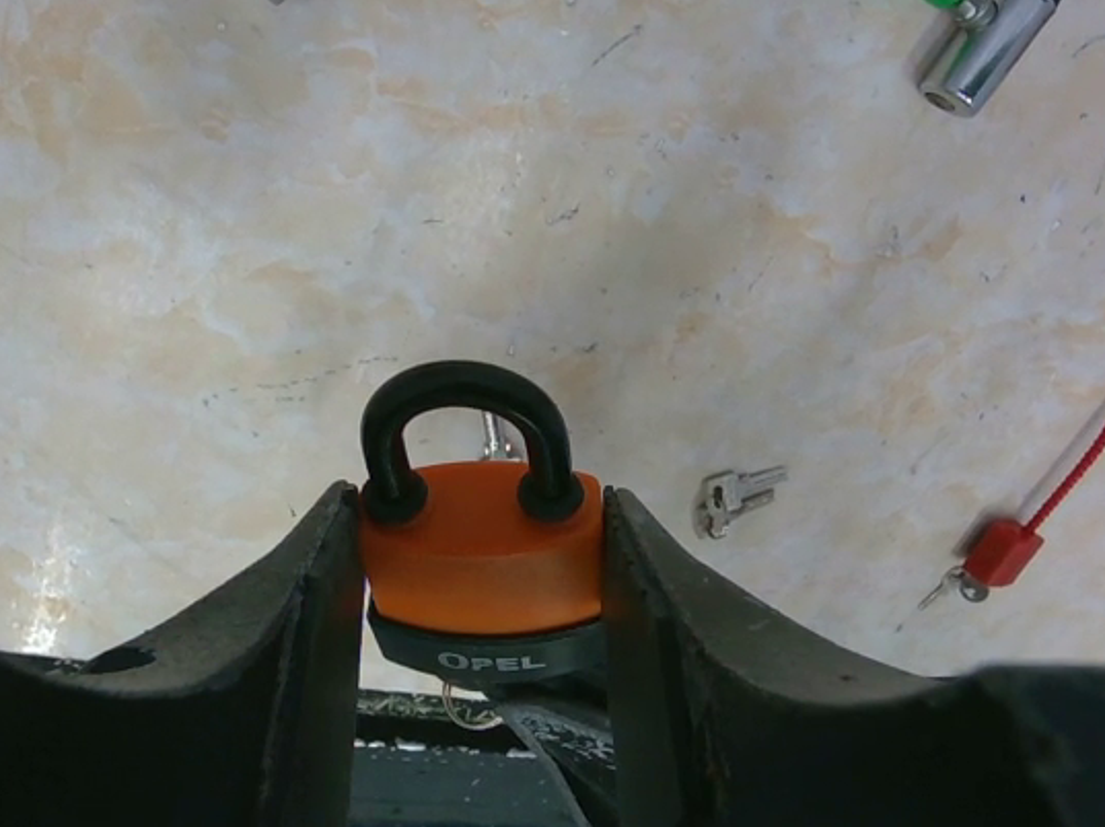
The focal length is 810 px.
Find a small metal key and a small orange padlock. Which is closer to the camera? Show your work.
Small metal key: at (731, 494), depth ≈ 35.9 cm
Small orange padlock: at (484, 552), depth ≈ 13.3 cm
Compare the depths: 13.3 < 35.9
Closer to the camera: small orange padlock
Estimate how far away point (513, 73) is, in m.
0.248
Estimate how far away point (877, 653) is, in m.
0.463
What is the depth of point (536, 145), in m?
0.262
